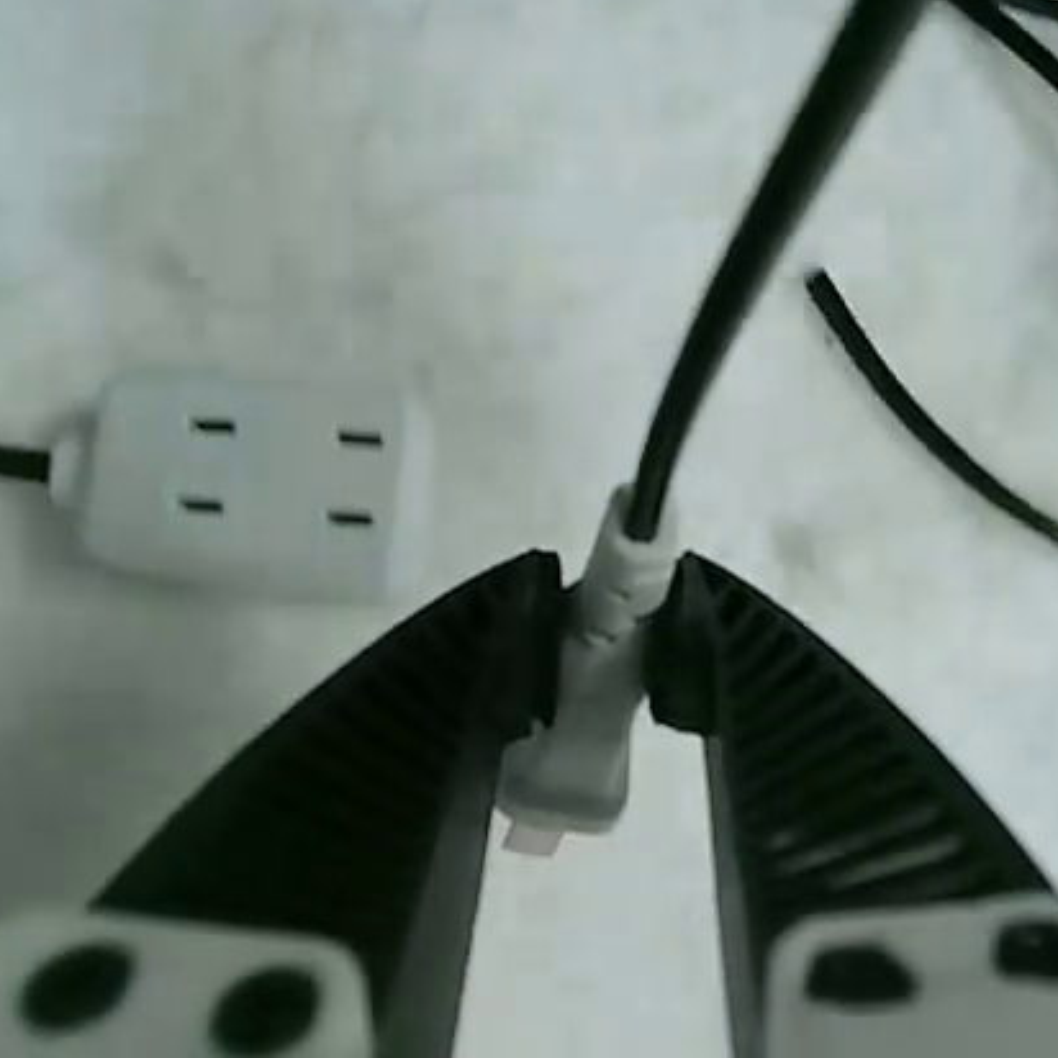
What's the overall length of the white plug at (255, 486), in cm? Just the number. -> 6.2
would the white plug at (255, 486) be more than 4.3 cm across
True or false? -> false
